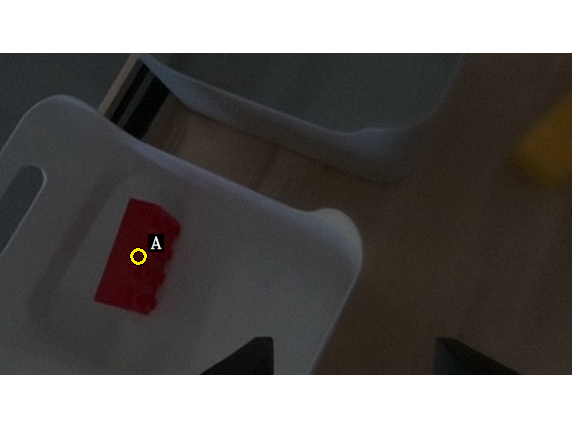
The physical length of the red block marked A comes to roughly 6.3 centimetres.
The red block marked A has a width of 3.3 centimetres.
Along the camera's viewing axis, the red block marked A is 26.2 centimetres out.
